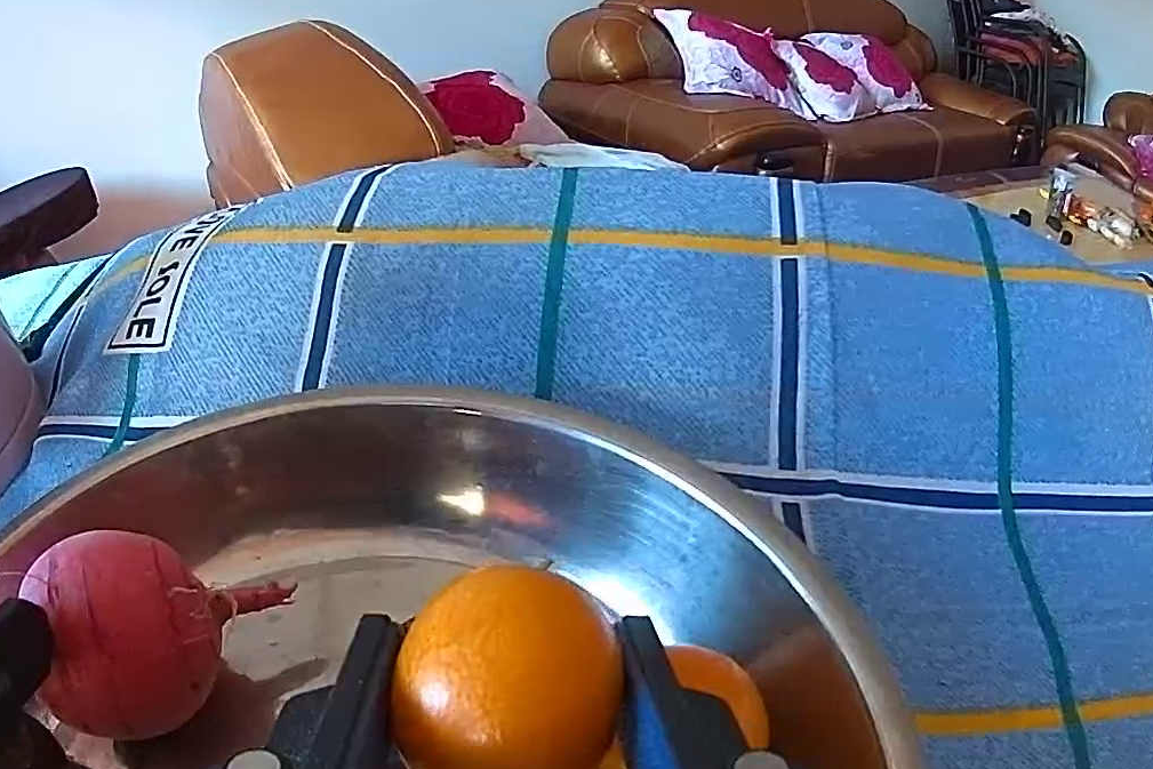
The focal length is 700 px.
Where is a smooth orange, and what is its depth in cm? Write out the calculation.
Location: (506, 688)
Edge pixels: (392, 690), (622, 690)
Size in pixels = 622 − 392 = 230 px
True size ≈ 3.3 cm
Depth = focal length × true size ÷ size in pixels = 700 × 3.3 ÷ 230 = 10.0 cm
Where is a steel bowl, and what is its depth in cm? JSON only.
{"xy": [767, 537], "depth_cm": 14.4}
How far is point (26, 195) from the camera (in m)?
1.49
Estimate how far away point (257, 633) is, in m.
0.18
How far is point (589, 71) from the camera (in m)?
2.11
